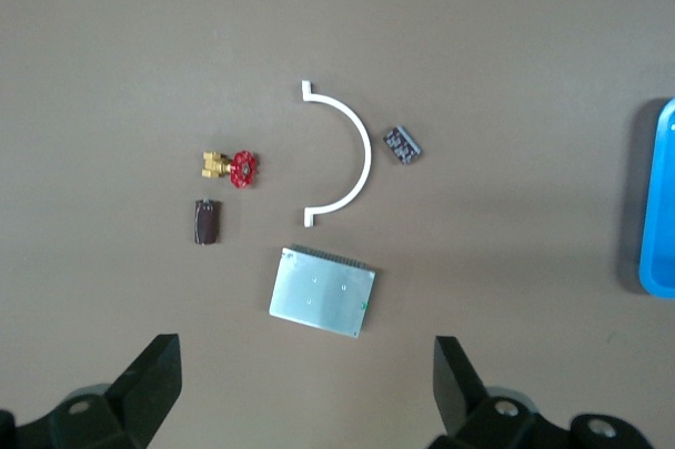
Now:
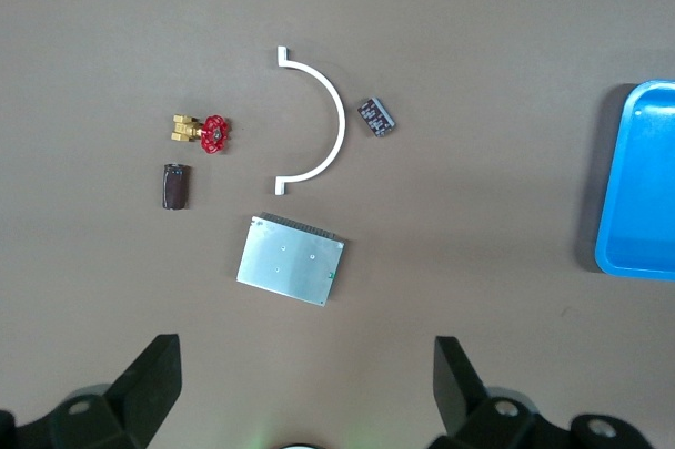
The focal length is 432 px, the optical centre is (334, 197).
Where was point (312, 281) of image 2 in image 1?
[344, 312]
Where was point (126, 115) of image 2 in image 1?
[158, 155]
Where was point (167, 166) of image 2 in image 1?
[198, 202]
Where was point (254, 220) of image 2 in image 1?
[285, 252]
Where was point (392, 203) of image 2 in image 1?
[422, 230]
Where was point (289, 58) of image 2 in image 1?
[313, 91]
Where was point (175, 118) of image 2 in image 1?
[205, 155]
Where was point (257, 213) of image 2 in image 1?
[287, 245]
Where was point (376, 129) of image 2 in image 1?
[403, 156]
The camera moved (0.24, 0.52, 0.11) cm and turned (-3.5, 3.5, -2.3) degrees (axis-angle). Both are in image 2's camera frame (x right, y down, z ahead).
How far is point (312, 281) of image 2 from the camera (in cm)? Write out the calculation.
In image 1: (344, 312)
Lens distortion: small
With the camera's turn undone = (344, 312) rotated by (3.5, -3.5, 2.3) degrees = (314, 284)
Shift in y = 284 - 281 = 3 px, too small to triangulate
Depth by eye ≈ 60.0 cm
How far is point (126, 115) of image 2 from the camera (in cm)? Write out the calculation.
In image 1: (158, 155)
Lens distortion: small
With the camera's turn undone = (158, 155) rotated by (3.5, -3.5, 2.3) degrees = (127, 119)
Shift in y = 119 - 115 = 4 px, too small to triangulate
Depth by eye ≈ 60.5 cm
